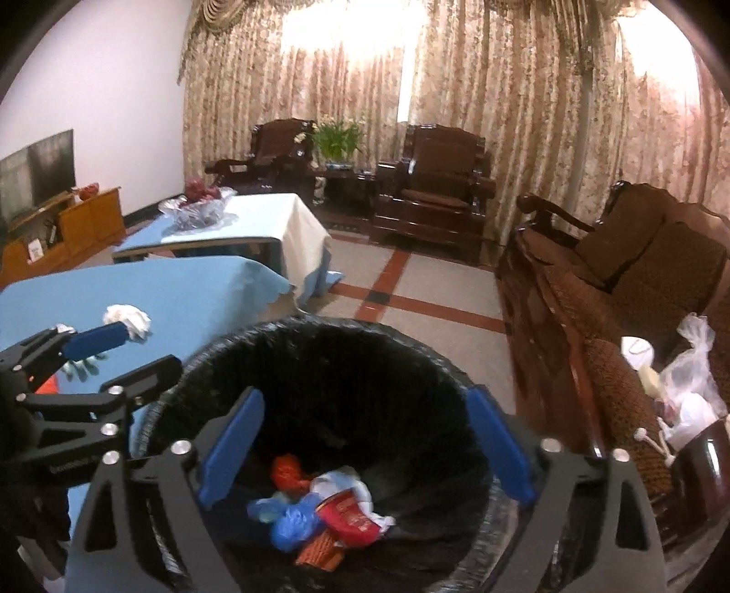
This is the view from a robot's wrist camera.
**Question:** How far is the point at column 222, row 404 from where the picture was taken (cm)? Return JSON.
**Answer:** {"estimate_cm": 27.7}

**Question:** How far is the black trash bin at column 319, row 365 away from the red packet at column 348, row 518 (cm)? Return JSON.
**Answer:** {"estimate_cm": 20.8}

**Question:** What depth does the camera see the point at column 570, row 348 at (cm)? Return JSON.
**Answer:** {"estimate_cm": 62.1}

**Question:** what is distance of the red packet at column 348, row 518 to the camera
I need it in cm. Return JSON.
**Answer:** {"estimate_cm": 28.7}

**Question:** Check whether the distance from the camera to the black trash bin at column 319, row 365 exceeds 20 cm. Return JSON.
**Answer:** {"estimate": true}

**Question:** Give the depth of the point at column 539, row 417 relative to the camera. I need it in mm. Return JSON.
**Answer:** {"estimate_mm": 661}

